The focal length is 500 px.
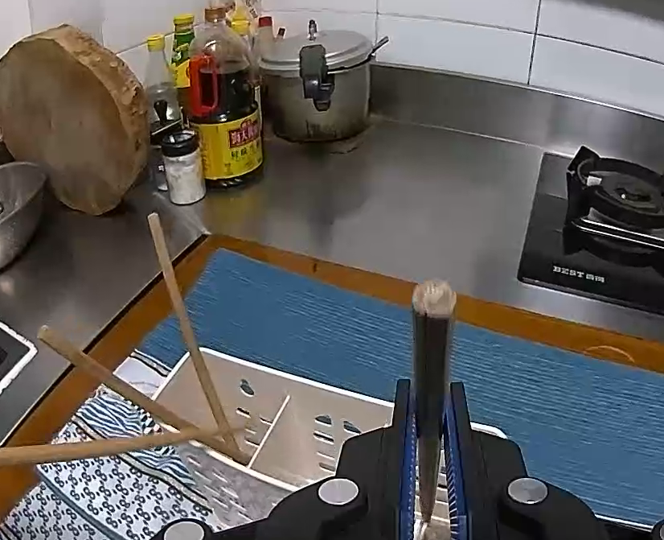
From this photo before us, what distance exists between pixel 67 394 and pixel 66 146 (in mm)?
423

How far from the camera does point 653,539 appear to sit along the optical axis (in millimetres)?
57

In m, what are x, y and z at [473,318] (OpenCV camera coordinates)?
(0.152, 0.052, 0.518)

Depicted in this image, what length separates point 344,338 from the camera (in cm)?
48.7

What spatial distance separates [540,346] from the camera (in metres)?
0.444

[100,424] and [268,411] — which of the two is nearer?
[268,411]

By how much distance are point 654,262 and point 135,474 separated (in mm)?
699

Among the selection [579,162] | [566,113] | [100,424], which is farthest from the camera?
[566,113]

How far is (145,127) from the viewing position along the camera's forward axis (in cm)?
67.8

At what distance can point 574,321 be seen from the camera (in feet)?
1.662

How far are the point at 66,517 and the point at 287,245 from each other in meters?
0.440

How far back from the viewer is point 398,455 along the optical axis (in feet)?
0.301

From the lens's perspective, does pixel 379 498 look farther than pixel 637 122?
No

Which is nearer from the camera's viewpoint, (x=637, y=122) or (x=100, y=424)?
(x=100, y=424)

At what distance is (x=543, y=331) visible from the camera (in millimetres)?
494

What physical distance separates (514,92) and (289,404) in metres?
0.818

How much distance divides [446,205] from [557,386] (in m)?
0.390

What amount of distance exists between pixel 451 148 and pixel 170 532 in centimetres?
91.2

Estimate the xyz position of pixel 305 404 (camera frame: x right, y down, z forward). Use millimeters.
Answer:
(-17, 79, 287)

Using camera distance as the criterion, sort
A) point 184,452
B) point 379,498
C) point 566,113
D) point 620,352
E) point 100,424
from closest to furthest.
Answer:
1. point 379,498
2. point 184,452
3. point 100,424
4. point 620,352
5. point 566,113

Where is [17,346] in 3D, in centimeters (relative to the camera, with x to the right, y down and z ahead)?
(-40.4, 9.2, 53.0)

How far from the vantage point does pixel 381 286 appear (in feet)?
1.882

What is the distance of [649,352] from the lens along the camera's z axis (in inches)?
17.89
